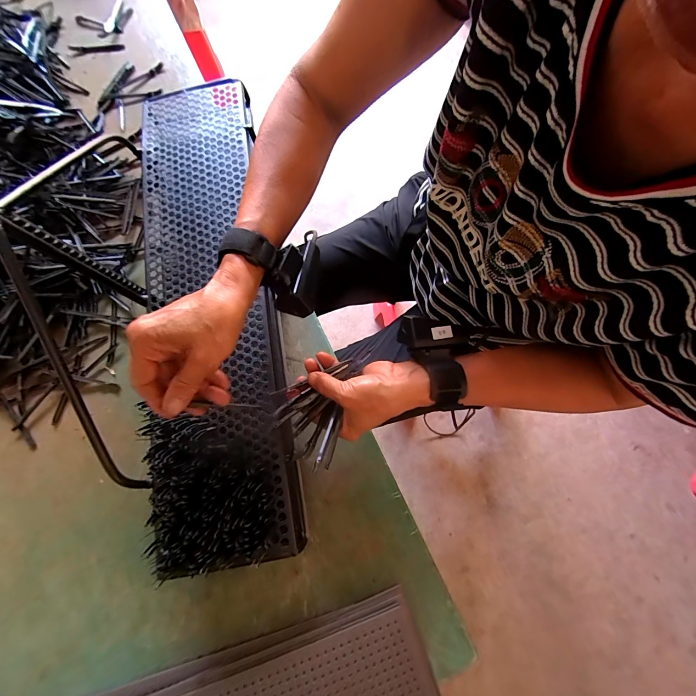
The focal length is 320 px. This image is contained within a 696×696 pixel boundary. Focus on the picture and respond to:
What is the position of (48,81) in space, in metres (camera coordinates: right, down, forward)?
(-0.496, -0.442, 0.538)

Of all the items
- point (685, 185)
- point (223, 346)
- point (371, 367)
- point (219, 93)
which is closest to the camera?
point (685, 185)

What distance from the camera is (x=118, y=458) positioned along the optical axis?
418 millimetres

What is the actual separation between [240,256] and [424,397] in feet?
0.668

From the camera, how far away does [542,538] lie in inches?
35.46

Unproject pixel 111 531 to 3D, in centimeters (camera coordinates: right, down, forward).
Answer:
(-29.6, 22.9, 40.5)

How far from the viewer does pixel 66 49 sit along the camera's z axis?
0.557 m

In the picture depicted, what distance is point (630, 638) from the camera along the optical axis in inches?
32.57

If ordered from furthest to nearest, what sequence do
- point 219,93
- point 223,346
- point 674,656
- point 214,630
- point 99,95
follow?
point 674,656 → point 99,95 → point 219,93 → point 214,630 → point 223,346

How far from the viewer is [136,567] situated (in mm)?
395

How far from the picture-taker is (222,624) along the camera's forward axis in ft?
1.232

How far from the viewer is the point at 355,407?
305 mm

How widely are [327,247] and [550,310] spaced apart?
354 mm

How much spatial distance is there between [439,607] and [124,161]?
0.756 metres

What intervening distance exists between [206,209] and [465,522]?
40.42 inches

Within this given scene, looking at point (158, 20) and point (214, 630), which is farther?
point (158, 20)

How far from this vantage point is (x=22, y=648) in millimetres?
375

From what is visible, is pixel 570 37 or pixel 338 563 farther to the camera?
pixel 338 563

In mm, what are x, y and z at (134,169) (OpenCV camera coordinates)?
(-335, -281, 511)

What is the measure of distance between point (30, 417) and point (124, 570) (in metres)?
0.235

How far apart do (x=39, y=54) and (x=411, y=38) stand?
0.688 m

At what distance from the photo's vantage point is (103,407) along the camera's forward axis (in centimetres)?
43.8

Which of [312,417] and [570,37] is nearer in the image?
[570,37]
